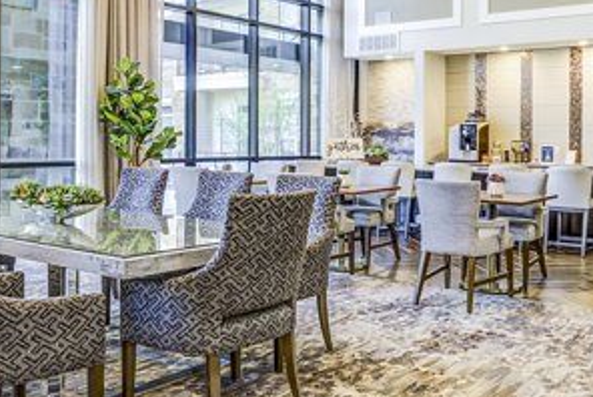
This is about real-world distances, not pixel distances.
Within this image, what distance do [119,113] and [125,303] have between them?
5.20 meters

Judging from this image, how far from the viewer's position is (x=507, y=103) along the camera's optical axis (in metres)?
10.5

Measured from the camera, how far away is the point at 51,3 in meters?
7.86

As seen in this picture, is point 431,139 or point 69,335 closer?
point 69,335

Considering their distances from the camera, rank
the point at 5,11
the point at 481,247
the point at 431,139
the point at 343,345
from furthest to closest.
the point at 431,139, the point at 5,11, the point at 481,247, the point at 343,345

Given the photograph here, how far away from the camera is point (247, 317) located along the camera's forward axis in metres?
3.08

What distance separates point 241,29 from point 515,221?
539 cm

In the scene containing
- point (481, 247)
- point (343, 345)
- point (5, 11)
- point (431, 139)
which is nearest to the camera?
point (343, 345)

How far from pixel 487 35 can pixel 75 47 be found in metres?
5.42

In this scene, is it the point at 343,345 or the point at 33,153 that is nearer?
the point at 343,345

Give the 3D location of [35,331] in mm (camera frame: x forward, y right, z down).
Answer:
(2668, -922, 468)

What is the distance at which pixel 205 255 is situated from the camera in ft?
10.1

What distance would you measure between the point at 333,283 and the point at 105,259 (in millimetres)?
3536

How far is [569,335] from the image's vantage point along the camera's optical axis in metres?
4.50

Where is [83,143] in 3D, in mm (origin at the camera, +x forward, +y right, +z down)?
(7986, -2293, -603)

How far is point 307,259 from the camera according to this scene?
152 inches

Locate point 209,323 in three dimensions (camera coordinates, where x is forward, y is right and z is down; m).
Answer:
(2.94, -0.34, 0.49)

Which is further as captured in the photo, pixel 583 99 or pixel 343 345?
pixel 583 99

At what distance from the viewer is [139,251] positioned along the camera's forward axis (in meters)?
2.88

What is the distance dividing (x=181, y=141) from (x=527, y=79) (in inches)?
196

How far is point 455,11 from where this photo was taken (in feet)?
33.3

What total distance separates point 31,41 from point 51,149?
1152mm

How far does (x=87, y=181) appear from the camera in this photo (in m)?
8.07
